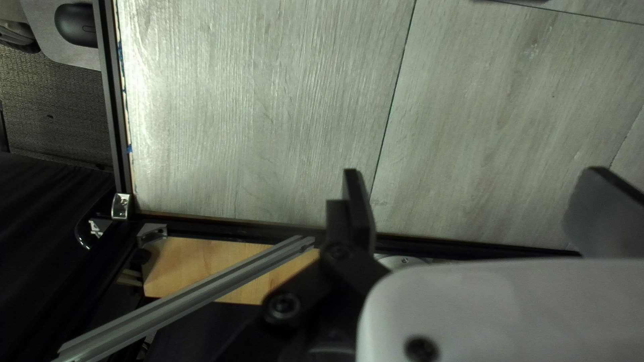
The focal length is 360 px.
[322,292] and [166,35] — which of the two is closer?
[322,292]

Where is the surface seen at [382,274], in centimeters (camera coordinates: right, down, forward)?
(1.7, 2.5, 9.6)

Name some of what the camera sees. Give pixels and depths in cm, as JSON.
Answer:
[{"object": "tabletop", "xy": [269, 101], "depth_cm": 42.1}]

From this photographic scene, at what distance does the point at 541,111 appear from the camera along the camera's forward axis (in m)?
0.436

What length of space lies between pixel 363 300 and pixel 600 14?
1.530 ft

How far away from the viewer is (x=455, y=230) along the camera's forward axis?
0.513 m

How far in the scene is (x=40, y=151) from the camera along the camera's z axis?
1.423 metres

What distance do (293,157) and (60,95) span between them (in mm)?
1284

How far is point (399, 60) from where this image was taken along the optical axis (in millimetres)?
404

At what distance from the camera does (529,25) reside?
0.391 m

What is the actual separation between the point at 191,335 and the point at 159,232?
0.463 metres

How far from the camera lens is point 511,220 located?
509mm

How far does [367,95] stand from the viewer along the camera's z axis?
1.381ft

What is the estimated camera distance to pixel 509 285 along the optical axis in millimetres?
78

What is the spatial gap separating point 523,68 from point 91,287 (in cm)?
52.4

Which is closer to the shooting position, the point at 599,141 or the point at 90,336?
the point at 90,336

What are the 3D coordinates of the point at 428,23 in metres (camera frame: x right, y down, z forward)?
(0.118, -0.167, 0.387)
